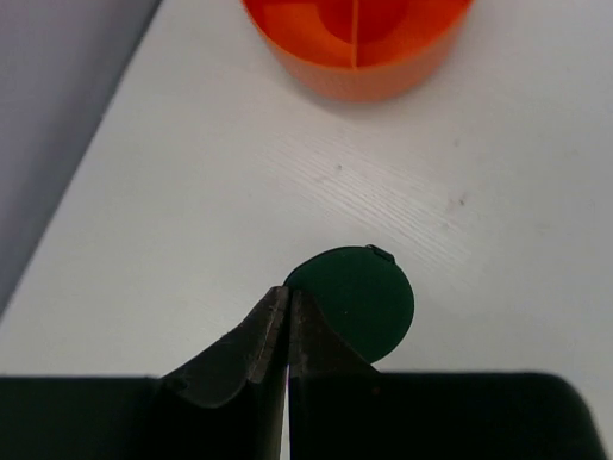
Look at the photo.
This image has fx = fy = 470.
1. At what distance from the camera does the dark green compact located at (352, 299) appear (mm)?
149 mm.
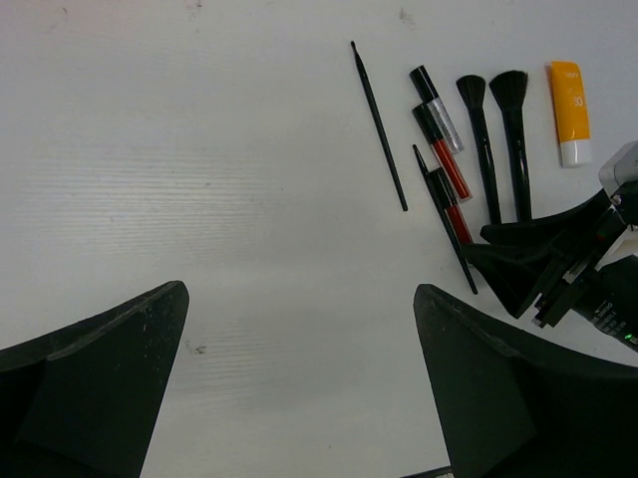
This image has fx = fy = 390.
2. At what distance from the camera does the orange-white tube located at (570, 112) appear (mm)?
417 mm.
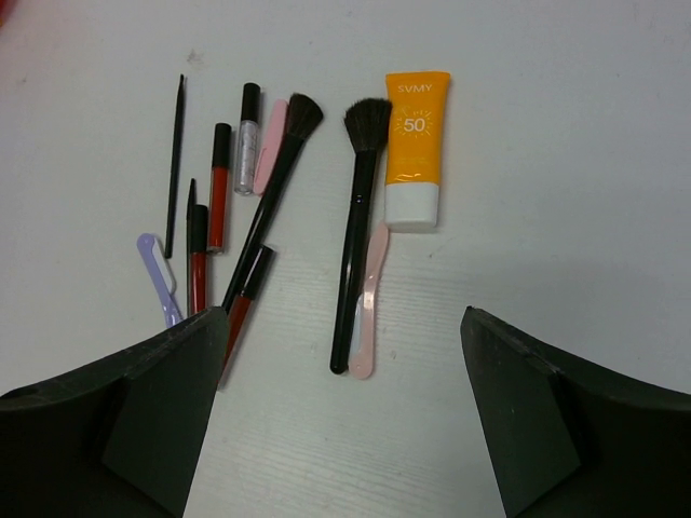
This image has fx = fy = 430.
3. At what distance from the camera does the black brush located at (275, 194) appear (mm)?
305 mm.
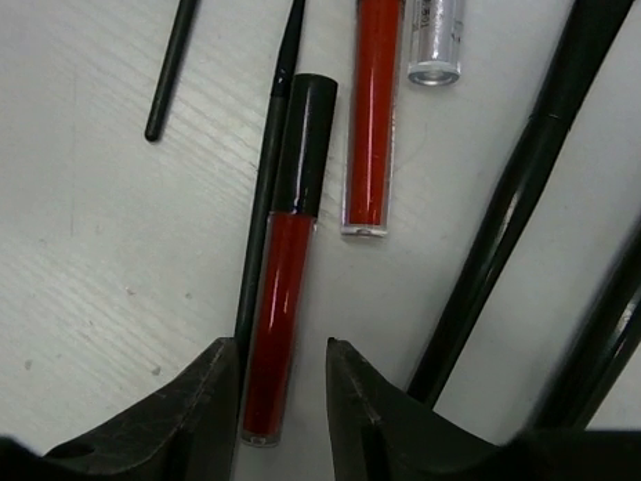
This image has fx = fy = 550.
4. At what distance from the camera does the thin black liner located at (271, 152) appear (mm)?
156 mm.
